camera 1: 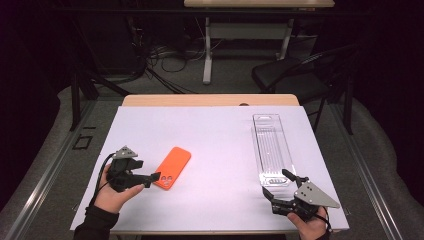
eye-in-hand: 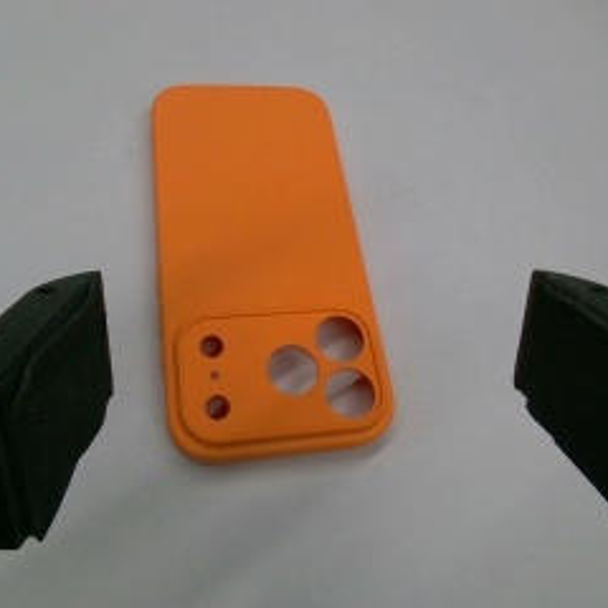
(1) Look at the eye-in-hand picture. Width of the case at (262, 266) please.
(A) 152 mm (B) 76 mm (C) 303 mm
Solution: B
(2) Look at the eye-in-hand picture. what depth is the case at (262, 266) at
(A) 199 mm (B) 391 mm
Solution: A
